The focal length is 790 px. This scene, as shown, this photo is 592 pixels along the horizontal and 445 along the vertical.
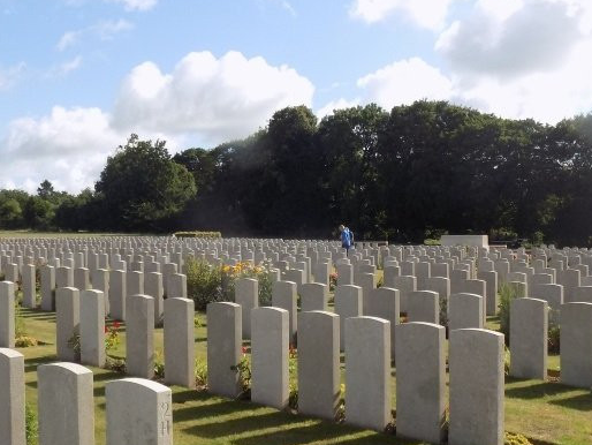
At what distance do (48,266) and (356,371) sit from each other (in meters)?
11.3

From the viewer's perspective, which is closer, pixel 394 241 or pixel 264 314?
pixel 264 314

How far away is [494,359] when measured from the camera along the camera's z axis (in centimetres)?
575

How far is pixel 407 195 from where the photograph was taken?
54613 mm

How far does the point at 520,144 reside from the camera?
50.3 m

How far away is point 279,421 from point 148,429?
315 cm

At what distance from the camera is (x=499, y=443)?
5823 millimetres

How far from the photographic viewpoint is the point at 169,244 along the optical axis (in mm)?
33470

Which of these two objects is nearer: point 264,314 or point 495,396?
point 495,396

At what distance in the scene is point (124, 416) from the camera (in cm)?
412

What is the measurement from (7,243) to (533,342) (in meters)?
30.3

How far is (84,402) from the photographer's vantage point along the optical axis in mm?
4479

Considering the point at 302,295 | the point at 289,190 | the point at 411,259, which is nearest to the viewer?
the point at 302,295

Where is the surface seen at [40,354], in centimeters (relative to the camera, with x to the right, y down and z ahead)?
(-335, 174, 1055)

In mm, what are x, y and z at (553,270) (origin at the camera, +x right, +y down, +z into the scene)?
(4940, 917, 14888)

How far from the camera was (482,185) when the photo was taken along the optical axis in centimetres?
5106

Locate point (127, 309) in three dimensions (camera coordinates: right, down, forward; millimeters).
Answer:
(-1905, 990, 9052)

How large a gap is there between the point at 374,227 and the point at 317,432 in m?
51.0

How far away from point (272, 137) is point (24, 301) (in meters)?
49.8

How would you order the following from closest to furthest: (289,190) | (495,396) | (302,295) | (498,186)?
1. (495,396)
2. (302,295)
3. (498,186)
4. (289,190)

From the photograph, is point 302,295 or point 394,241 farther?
point 394,241

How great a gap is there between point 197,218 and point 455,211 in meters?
26.1

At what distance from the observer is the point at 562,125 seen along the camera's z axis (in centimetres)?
4904
